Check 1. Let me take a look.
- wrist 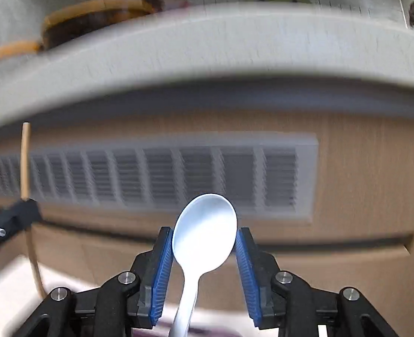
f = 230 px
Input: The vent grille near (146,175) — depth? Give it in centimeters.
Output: 22.5
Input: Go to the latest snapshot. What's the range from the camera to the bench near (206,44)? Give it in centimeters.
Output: 15.7
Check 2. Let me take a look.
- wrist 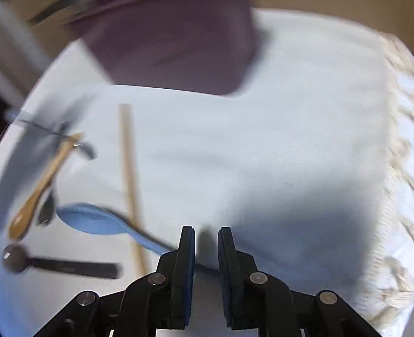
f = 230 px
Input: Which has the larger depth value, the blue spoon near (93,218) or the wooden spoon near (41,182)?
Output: wooden spoon
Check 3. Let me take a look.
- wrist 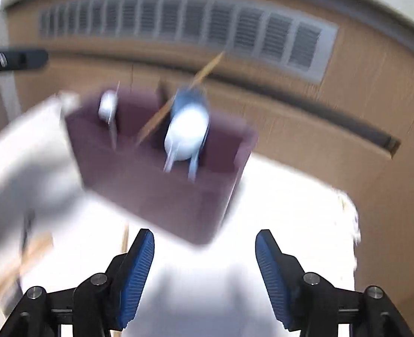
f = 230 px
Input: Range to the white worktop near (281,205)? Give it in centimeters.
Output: 28.4
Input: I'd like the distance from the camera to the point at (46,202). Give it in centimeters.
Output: 23.5
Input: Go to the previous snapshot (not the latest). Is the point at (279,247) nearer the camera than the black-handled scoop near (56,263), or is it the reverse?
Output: point at (279,247)
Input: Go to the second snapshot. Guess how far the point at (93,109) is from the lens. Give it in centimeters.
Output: 23.9
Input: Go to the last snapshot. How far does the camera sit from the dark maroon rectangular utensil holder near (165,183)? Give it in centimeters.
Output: 17.9
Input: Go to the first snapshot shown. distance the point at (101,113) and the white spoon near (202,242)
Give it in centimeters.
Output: 16.6
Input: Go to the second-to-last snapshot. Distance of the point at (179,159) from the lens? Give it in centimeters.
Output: 17.1
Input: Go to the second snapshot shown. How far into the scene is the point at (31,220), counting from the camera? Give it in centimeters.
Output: 18.6
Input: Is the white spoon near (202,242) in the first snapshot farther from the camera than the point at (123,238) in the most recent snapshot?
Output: no
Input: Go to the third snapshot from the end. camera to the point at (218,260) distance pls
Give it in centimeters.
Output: 13.6
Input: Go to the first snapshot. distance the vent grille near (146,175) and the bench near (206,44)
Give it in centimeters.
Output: 13.5
